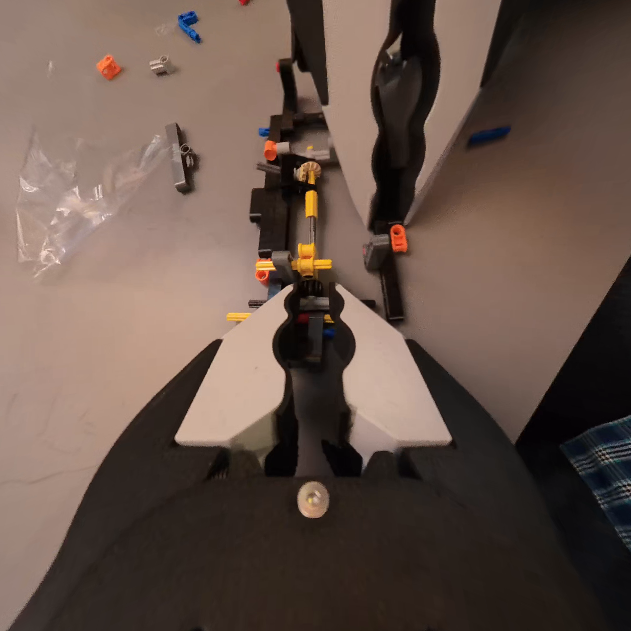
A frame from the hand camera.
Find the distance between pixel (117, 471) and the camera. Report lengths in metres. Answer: 0.057 meters
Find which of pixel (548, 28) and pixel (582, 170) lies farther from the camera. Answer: Pixel (548, 28)
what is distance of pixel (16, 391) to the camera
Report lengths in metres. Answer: 0.160 meters
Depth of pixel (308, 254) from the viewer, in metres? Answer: 0.139 meters
